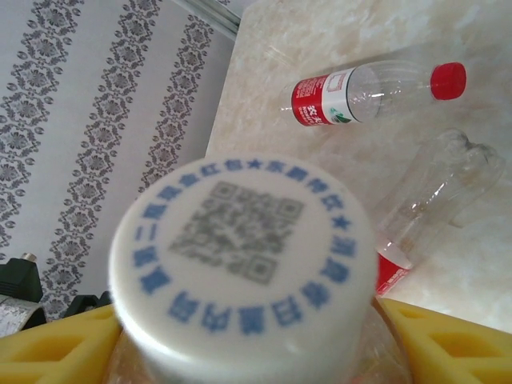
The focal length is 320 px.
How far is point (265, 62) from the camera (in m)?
0.607
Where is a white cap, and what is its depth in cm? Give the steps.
Pixel: (242, 267)
Endpoints: (109, 268), (376, 268)
Size in the image = 376 - 109 = 267 px
Actual size: about 5.0 cm
Distance = focal length * actual size / size in the image = 320 * 5.0 / 267 = 6.0 cm
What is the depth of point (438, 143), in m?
0.312
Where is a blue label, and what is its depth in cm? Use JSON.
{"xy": [216, 318], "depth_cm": 5.1}
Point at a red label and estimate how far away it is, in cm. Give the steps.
Pixel: (306, 95)
Endpoints: (309, 79), (312, 125)
Size in the image = sqrt((312 - 309)^2 + (125 - 79)^2) = 46 px
Actual size: about 5.8 cm
Distance = focal length * actual size / size in the image = 320 * 5.8 / 46 = 40.3 cm
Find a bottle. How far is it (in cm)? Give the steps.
Pixel: (365, 92)
Endpoints: (367, 64), (379, 117)
Size in the image = sqrt((379 - 367)^2 + (117 - 64)^2) = 54 px
Actual size: about 6.1 cm
Distance = focal length * actual size / size in the image = 320 * 6.1 / 54 = 36.1 cm
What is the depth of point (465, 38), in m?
0.316
